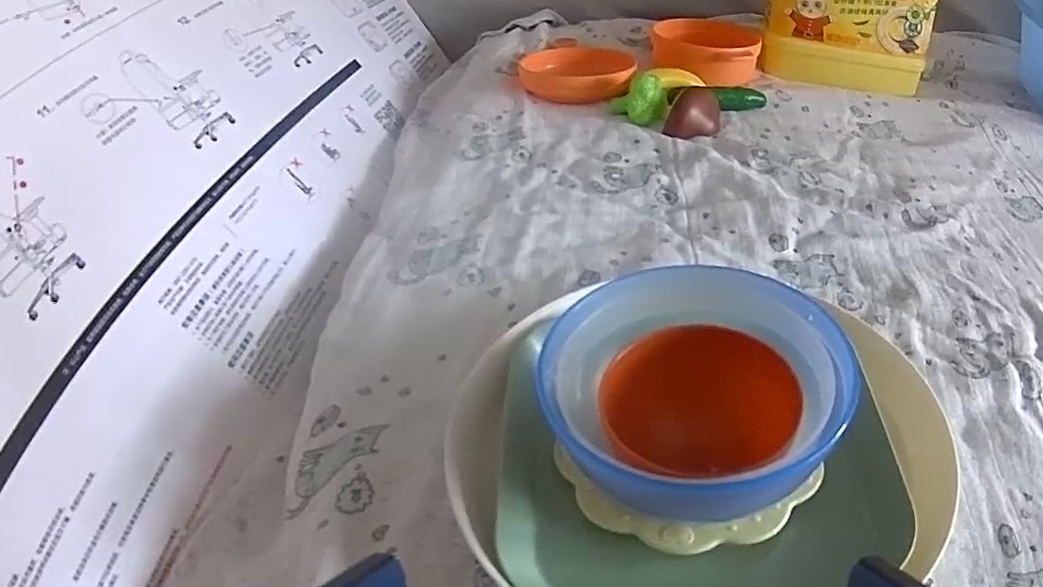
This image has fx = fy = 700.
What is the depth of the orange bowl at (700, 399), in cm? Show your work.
Real size ≈ 6.6 cm
Edges: (598, 401), (802, 401)
Size in pixels = 802 − 598 = 204 px
Distance = focal length × real size ÷ size in pixels = 700 × 6.6 ÷ 204 = 22.6 cm
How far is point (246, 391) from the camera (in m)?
0.310
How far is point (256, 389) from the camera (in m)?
0.316
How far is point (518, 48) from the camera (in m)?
0.564
